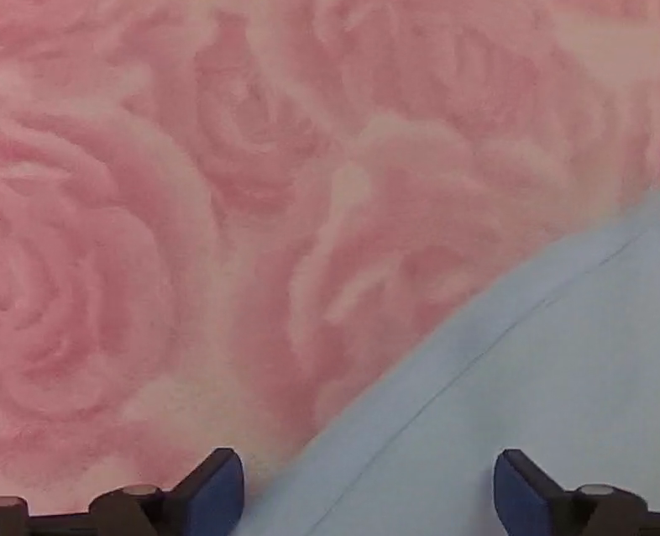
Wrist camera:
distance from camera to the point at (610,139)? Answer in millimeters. 212 millimeters from the camera.
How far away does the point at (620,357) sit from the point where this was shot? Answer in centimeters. Its depth is about 17.0 centimeters.
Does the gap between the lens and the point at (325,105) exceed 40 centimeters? no
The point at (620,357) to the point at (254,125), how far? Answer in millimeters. Estimated: 131 millimeters.
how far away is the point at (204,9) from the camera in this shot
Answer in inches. Roughly 8.3 inches.
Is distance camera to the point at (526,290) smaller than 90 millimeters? no
